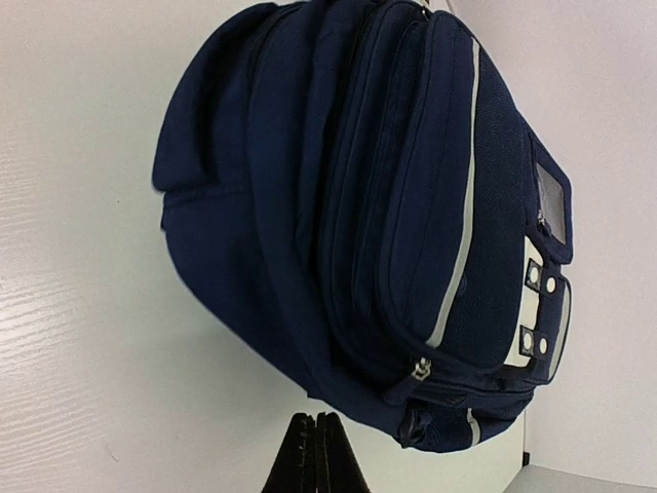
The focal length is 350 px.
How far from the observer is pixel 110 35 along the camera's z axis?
19.3 centimetres

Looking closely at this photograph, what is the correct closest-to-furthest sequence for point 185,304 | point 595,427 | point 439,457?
point 185,304 → point 439,457 → point 595,427

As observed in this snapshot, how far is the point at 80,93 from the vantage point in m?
0.182

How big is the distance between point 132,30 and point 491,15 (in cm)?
56.0

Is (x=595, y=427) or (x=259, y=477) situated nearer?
(x=259, y=477)

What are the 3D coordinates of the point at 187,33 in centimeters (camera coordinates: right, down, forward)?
(-10.5, -16.8, 23.0)

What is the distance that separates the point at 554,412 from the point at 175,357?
63.3 centimetres

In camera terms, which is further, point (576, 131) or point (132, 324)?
point (576, 131)

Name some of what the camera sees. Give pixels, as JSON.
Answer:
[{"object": "bag", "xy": [359, 205]}]

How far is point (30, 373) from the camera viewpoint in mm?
152

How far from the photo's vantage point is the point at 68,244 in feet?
0.577

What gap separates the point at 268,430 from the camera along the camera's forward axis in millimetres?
240

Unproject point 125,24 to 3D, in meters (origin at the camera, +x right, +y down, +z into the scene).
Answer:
(-0.146, -0.166, 0.200)

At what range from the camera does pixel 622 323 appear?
1.289 ft

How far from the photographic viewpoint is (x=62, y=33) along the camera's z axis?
17.1 centimetres

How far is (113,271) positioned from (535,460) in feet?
2.528

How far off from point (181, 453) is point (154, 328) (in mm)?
90

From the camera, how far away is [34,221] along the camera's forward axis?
0.164m
